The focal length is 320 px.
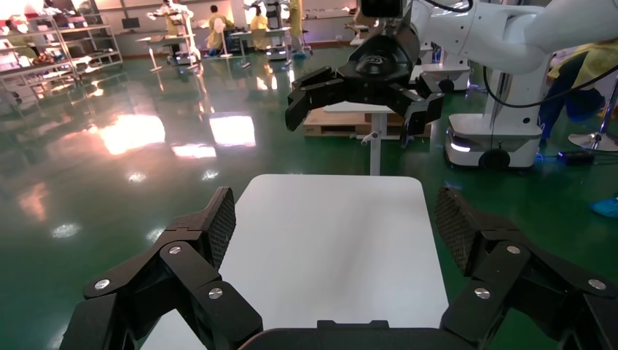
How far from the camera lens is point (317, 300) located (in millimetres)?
611

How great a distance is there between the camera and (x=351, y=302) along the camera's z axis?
604mm

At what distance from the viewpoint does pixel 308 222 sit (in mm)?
800

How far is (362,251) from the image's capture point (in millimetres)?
713

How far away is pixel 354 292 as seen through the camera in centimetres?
62.2

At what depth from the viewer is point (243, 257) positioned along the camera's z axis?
710 millimetres

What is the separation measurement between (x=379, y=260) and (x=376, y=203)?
20.5 cm

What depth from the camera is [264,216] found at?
825 millimetres

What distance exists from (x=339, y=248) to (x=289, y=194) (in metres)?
0.250

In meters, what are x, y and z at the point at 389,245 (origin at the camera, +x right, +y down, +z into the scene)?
(0.183, 0.153, 0.728)

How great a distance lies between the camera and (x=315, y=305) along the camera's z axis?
60.1cm

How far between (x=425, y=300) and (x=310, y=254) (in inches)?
9.94

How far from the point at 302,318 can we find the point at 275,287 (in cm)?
9.0

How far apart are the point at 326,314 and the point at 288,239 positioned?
0.708 feet

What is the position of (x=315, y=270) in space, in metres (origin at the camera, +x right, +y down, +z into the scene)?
(0.011, 0.194, 0.672)

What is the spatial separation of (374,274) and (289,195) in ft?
1.121

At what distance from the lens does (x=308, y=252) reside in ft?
2.338

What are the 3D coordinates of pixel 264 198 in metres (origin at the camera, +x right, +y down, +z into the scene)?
(-0.128, 0.055, 0.889)
